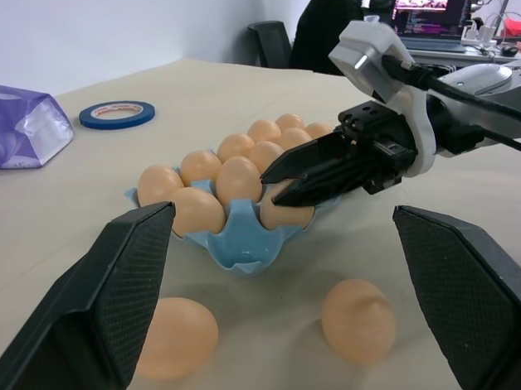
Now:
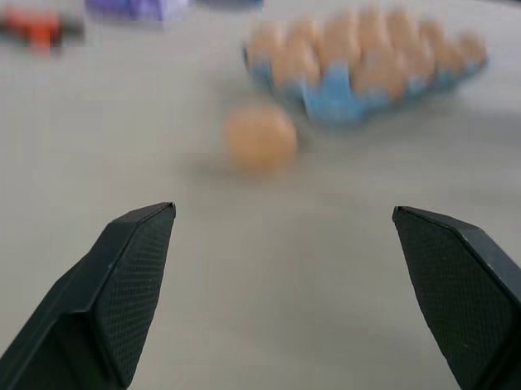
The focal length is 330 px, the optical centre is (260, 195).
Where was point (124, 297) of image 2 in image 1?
on the gripper
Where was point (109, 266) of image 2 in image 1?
on the gripper
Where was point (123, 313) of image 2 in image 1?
on the gripper
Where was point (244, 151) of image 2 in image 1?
hidden
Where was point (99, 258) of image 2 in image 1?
on the gripper
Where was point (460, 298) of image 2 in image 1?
on the gripper
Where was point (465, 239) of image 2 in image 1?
on the gripper
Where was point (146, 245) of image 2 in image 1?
on the gripper
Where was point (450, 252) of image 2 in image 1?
on the gripper
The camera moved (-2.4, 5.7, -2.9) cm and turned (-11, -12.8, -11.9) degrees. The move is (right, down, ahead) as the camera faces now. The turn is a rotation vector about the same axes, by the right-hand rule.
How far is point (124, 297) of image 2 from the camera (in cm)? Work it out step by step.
Match in image 1: it moves with the camera, so can't triangulate
Depth by eye: about 6.6 cm
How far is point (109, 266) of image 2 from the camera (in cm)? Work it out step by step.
Match in image 1: it moves with the camera, so can't triangulate
Depth by eye: about 6.3 cm
